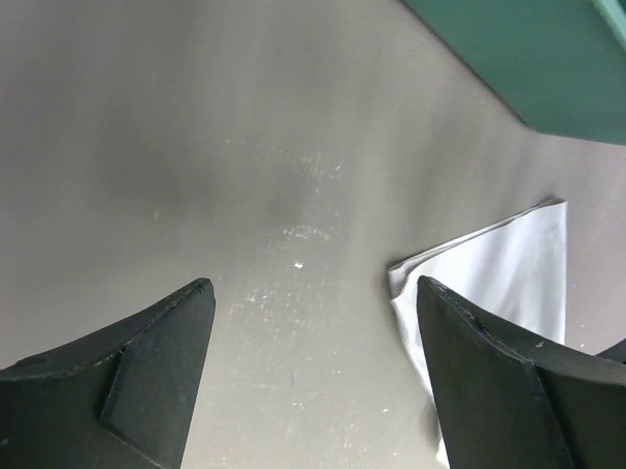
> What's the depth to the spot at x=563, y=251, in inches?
11.1
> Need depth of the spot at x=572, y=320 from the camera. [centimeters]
31.3
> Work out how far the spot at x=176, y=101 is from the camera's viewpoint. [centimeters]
14.9
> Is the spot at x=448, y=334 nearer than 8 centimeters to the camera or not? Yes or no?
no
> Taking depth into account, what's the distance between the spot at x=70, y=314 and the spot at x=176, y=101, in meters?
0.090
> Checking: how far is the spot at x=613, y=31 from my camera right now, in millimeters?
125
